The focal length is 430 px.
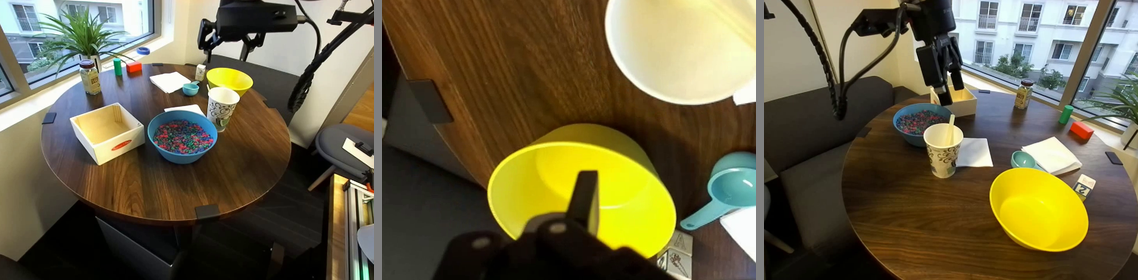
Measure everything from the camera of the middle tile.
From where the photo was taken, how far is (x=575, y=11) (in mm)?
344

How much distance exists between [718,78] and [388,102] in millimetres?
1941

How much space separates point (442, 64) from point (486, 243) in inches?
12.92

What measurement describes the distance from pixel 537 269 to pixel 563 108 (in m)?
0.303

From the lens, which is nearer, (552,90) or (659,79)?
(659,79)

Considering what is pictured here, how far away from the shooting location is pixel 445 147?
1.509 metres

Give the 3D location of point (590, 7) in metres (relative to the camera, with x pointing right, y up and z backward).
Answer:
(0.018, 0.105, -0.338)

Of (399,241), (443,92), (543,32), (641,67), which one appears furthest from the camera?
(399,241)

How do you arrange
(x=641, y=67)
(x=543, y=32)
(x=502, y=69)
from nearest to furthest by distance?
(x=641, y=67)
(x=543, y=32)
(x=502, y=69)

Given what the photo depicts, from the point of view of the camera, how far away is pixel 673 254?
460 mm

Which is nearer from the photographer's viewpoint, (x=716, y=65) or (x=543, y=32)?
(x=716, y=65)

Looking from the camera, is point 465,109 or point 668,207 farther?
point 465,109

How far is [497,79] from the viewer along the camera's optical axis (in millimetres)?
406

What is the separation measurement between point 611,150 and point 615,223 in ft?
0.495

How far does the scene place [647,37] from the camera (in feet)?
0.801

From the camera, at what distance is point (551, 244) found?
4.33 inches

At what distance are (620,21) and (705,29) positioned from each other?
7.9cm

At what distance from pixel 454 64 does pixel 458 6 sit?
5.8cm

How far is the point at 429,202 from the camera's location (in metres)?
1.487

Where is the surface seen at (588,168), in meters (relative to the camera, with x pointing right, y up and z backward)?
(0.021, -0.030, -0.449)

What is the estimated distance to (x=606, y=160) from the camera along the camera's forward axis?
1.426 ft

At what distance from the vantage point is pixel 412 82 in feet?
1.406

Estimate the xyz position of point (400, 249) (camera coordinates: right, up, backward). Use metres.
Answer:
(-0.497, -0.329, -1.366)
